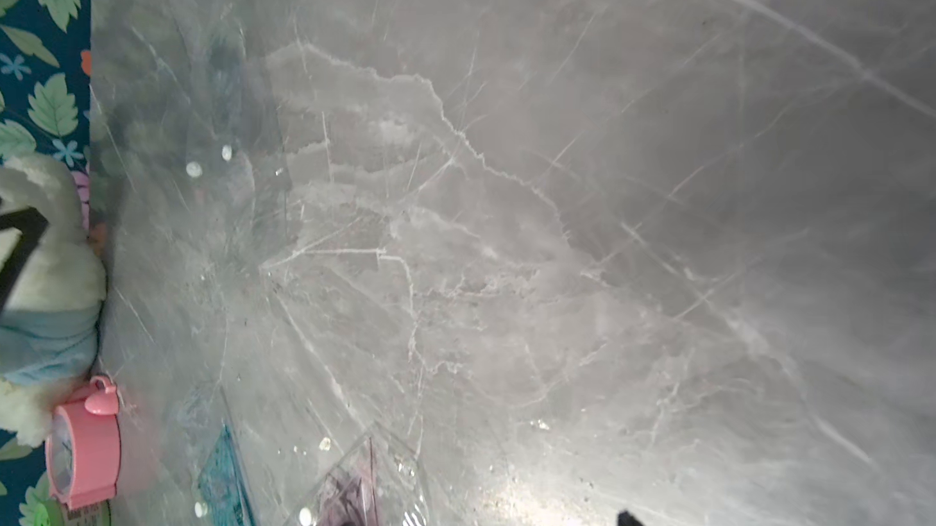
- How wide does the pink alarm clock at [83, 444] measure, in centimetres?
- 8.4 centimetres
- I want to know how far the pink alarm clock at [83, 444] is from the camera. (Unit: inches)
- 19.1 inches
